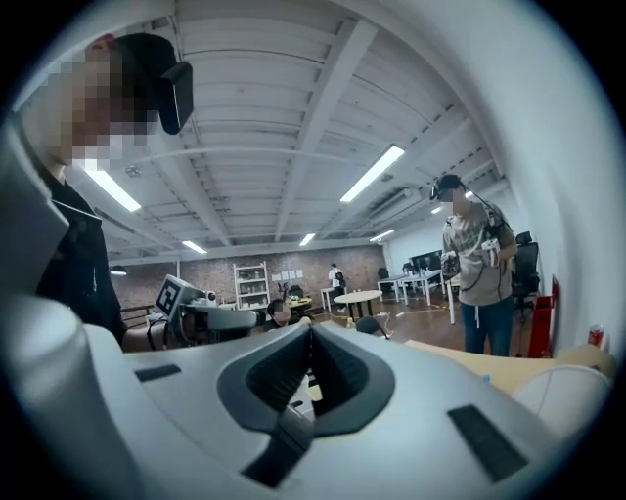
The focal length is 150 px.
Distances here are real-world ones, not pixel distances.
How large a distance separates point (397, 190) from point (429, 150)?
1700 mm

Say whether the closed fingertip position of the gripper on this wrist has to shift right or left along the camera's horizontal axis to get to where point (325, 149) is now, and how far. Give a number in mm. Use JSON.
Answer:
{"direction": "right", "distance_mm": 204}

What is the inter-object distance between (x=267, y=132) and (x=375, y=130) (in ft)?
4.83

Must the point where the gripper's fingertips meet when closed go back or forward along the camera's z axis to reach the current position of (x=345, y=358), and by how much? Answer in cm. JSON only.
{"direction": "back", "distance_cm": 4.2}

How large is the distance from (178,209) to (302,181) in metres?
2.67

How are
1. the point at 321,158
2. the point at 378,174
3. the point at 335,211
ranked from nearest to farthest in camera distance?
the point at 378,174, the point at 321,158, the point at 335,211

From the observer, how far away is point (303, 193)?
9.641ft

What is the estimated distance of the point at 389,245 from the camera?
17.257 ft

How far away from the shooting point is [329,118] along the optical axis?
1.21 metres

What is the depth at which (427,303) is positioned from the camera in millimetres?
2993

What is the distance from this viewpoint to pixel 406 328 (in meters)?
2.31

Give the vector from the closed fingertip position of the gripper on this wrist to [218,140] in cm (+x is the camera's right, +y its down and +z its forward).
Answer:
(-119.0, -143.8, 132.8)

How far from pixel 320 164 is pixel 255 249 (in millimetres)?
3366

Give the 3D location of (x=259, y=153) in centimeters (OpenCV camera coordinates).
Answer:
(-76.3, -137.5, 185.5)

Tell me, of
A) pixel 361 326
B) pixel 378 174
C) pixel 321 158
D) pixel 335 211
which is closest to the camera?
pixel 361 326

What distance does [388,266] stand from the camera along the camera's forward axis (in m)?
5.24

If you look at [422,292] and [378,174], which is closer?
[378,174]

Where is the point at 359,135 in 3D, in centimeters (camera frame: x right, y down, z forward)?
(67.4, -161.2, 173.4)

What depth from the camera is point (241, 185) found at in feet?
7.79

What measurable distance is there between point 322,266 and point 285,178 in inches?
127.28

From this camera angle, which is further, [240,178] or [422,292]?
[422,292]

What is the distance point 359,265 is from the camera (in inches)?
202.65

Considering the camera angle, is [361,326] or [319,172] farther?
[319,172]

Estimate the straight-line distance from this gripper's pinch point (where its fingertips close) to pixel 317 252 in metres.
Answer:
4.95

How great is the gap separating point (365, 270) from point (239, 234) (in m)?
4.39

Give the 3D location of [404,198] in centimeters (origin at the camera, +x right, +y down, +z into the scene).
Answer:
(221.7, -118.8, 309.1)

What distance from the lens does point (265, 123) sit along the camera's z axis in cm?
141.0
